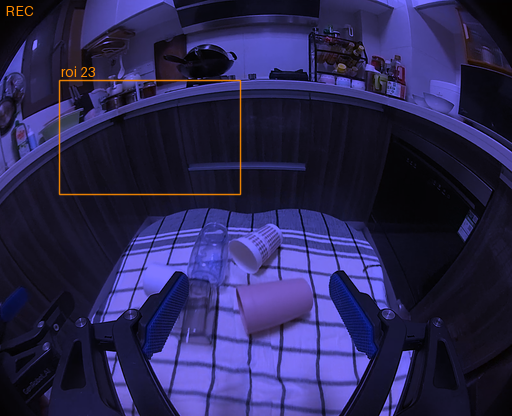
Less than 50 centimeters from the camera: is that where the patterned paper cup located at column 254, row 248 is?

Yes

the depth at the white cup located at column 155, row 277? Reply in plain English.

About 28.4 centimeters from the camera.

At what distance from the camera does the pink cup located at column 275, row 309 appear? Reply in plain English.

25.4 centimeters from the camera.

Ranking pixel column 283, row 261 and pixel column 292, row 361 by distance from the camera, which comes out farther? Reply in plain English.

Pixel column 283, row 261 sits farther back.

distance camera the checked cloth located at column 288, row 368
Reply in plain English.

The checked cloth located at column 288, row 368 sits about 22.7 centimeters away.

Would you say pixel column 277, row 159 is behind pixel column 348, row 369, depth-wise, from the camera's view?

Yes

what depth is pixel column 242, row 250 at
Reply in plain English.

The camera is 35.2 centimeters from pixel column 242, row 250.

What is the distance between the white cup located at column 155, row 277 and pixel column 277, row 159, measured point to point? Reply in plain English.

Close to 76.5 centimeters.

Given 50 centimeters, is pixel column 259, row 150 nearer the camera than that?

No

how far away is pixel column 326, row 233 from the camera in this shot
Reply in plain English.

Roughly 45.1 centimeters from the viewpoint.

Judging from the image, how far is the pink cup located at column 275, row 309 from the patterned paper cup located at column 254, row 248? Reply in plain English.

11.7 centimeters or so.

